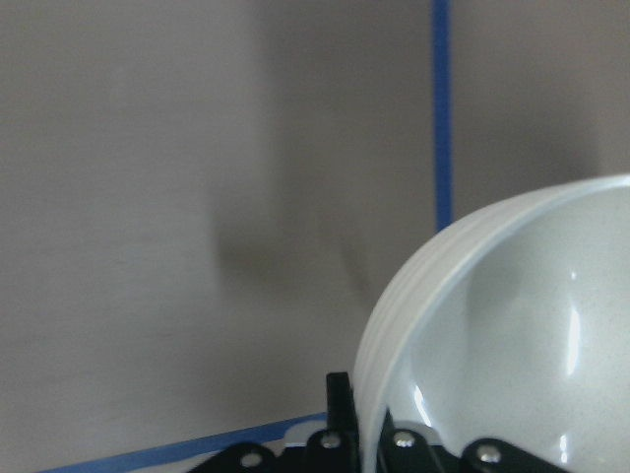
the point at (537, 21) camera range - 24 cm
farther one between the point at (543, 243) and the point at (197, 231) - The point at (197, 231)
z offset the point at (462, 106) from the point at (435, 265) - 11 cm
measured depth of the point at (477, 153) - 25 cm
